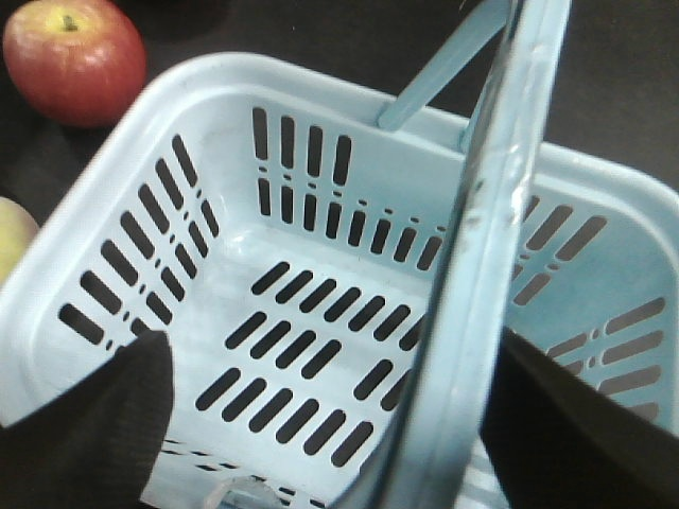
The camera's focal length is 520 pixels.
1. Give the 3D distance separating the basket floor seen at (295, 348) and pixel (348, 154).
145 millimeters
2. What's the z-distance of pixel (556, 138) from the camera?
446 millimeters
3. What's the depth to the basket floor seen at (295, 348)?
357 millimeters
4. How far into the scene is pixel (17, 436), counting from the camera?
75 millimeters
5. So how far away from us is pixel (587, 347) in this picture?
285 millimeters
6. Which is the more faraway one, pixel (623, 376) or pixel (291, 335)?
pixel (291, 335)
